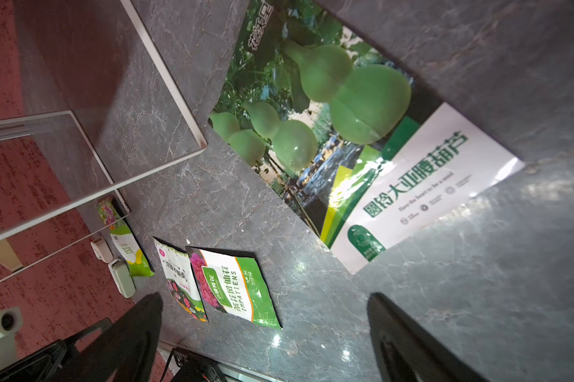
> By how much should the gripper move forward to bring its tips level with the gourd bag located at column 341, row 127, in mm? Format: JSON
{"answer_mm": 82}
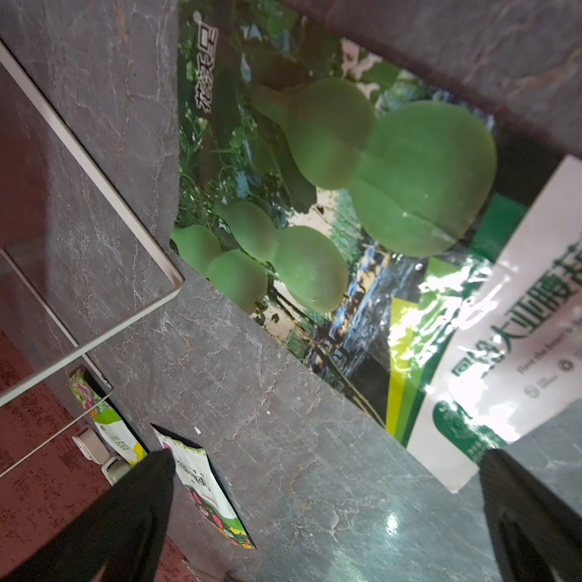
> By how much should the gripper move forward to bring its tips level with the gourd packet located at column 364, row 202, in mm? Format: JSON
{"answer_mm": 47}
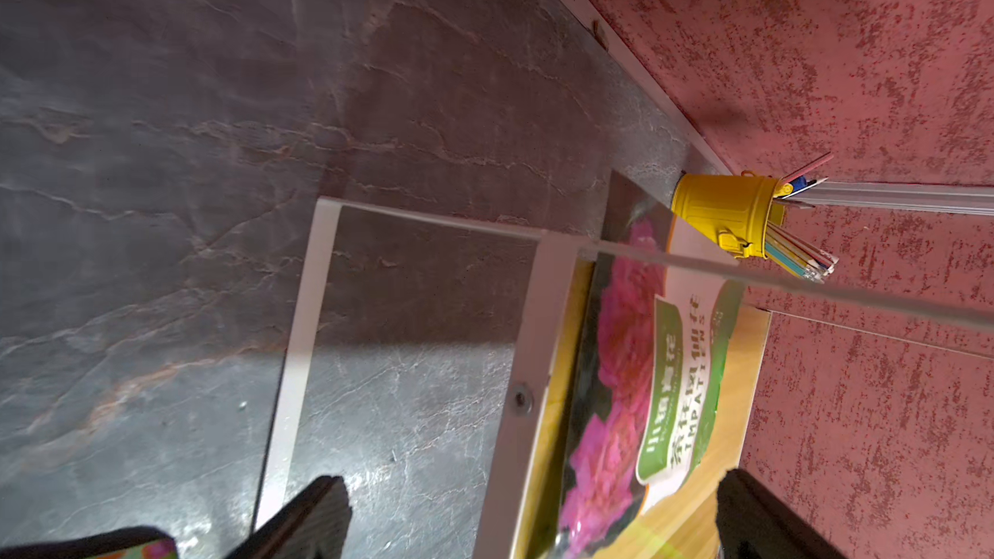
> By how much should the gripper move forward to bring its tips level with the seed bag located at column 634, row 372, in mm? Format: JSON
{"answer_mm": 27}
